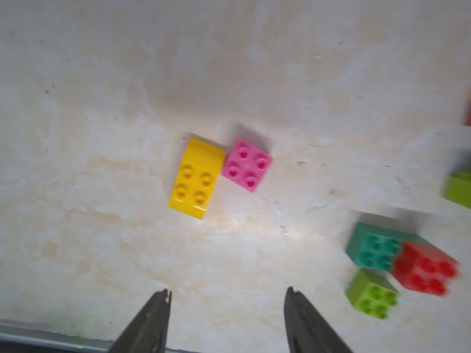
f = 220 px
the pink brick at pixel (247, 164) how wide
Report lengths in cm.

around 3.3 cm

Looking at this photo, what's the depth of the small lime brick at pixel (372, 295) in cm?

around 19.9 cm

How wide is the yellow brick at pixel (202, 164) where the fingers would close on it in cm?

around 3.1 cm

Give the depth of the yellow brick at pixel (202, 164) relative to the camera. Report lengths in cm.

around 17.5 cm

